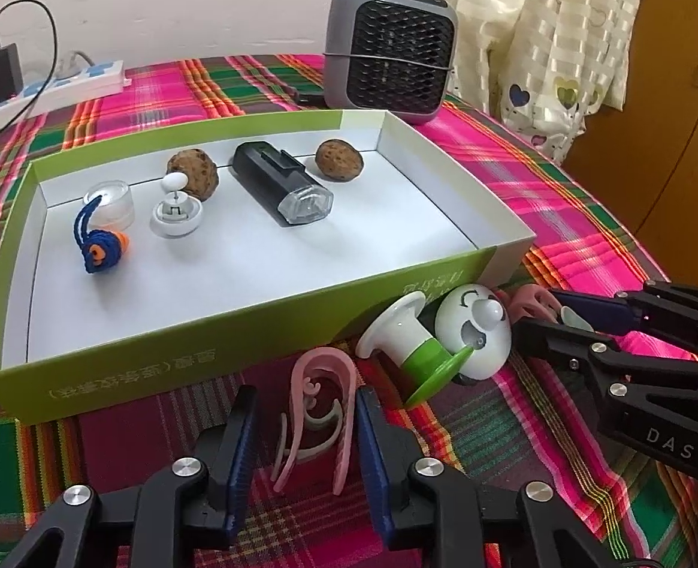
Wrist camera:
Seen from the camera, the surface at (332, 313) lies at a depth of one hundred twenty-seven millimetres.
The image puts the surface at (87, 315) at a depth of one hundred twenty-eight millimetres.
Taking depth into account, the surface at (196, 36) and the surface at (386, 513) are six hundred eighteen millimetres apart.
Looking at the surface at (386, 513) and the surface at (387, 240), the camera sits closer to the surface at (386, 513).
